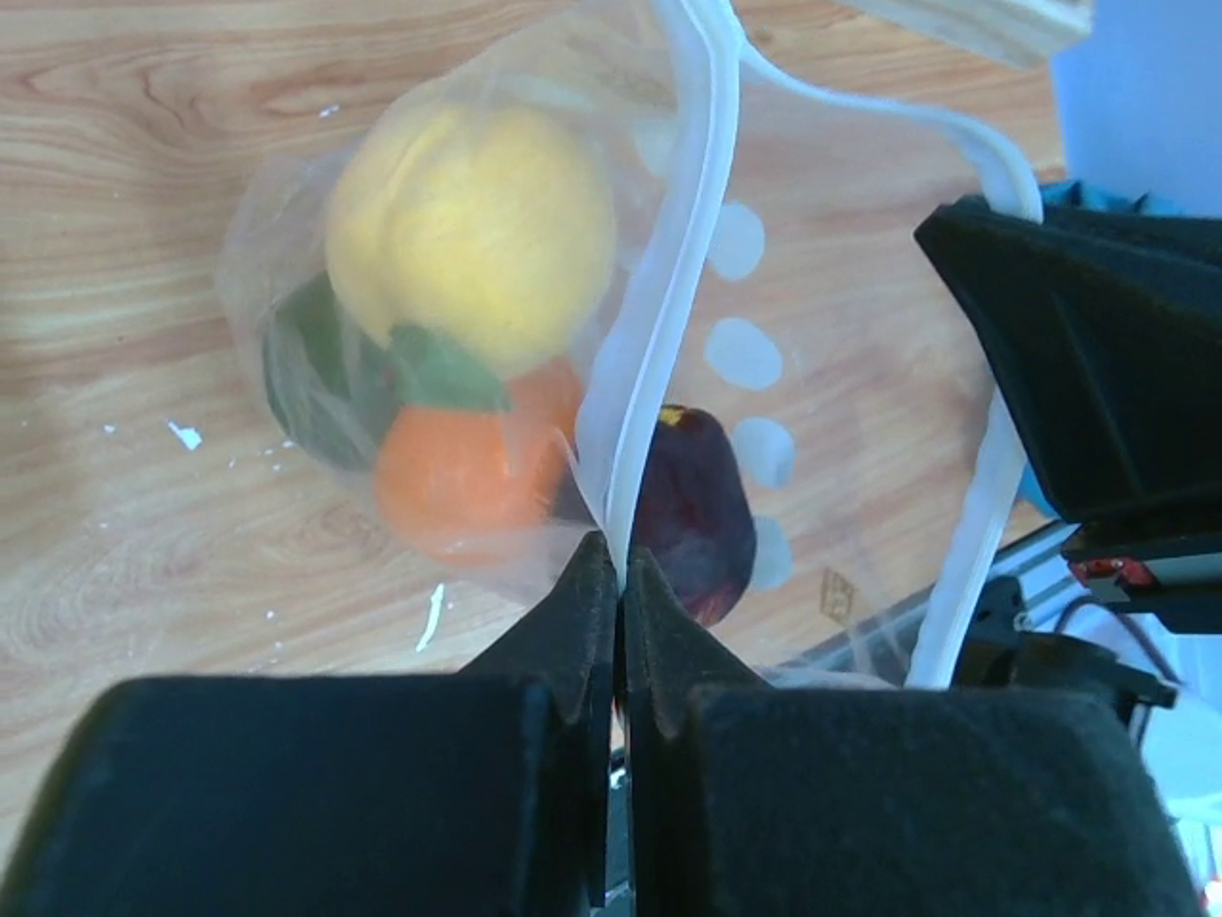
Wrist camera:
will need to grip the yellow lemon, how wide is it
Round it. 7 cm
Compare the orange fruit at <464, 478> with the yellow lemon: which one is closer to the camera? the yellow lemon
